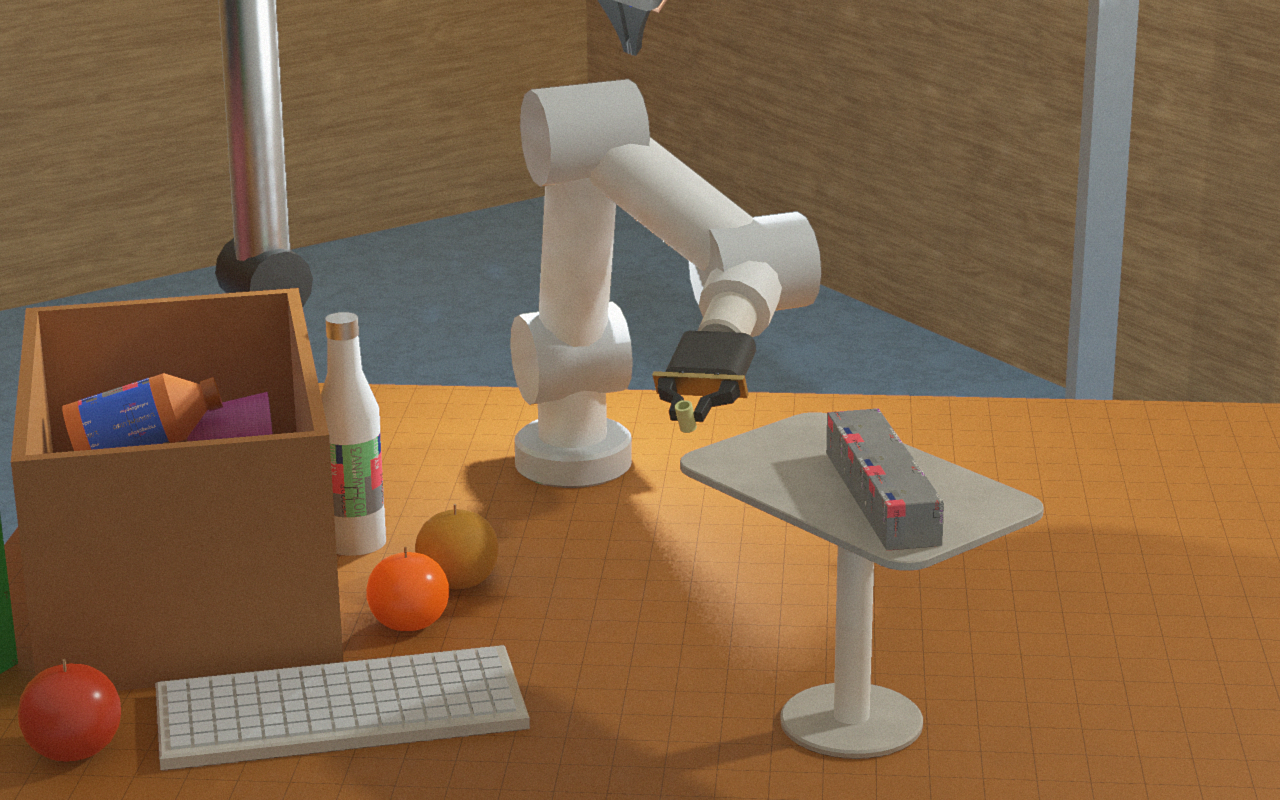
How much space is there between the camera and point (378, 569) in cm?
217.7

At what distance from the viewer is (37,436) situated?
7.171ft

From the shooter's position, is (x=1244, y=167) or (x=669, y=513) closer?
(x=669, y=513)

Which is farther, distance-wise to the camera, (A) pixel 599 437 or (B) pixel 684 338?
(A) pixel 599 437

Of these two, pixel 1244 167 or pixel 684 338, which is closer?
pixel 684 338

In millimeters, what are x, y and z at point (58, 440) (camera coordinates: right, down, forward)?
(-568, 40, 2394)

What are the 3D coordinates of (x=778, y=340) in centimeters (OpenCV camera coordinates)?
(30.2, -13.0, 533.6)

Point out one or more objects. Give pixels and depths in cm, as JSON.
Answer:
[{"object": "bottle", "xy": [140, 413], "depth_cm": 226.2}, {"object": "cap", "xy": [685, 416], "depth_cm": 218.9}]

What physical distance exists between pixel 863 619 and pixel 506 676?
0.318 metres

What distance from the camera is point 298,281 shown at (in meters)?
2.584

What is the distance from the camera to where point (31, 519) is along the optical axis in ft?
6.649

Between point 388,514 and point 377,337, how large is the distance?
2978mm

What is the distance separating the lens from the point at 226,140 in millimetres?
5761

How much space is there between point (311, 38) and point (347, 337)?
3.656m

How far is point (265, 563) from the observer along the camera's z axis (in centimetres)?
208.2

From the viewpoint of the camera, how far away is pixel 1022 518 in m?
1.883

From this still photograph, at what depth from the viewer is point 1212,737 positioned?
2006 mm

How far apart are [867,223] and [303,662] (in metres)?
3.506
